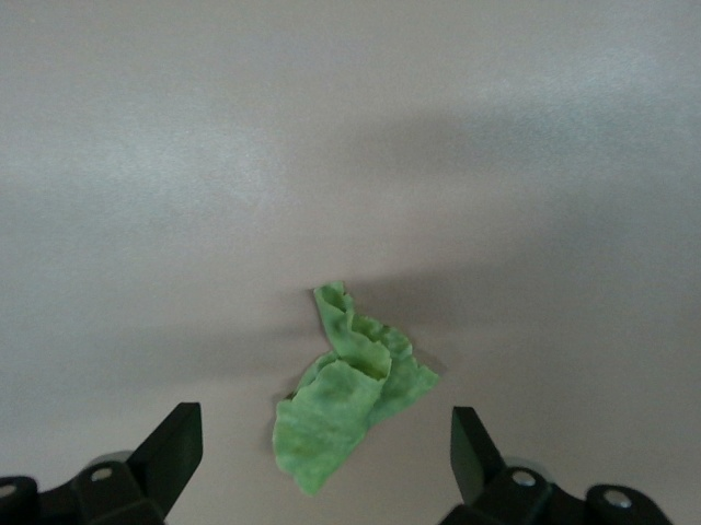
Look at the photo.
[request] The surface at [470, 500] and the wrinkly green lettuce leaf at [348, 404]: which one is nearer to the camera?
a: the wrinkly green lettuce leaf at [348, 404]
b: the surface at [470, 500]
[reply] b
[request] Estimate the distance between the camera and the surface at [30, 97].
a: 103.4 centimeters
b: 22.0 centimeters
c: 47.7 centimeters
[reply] b
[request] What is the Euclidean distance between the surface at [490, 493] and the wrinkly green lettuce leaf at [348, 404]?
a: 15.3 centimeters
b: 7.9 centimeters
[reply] a
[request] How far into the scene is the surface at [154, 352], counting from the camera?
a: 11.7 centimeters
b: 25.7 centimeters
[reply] b
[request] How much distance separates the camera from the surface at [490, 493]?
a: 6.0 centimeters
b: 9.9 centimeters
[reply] b
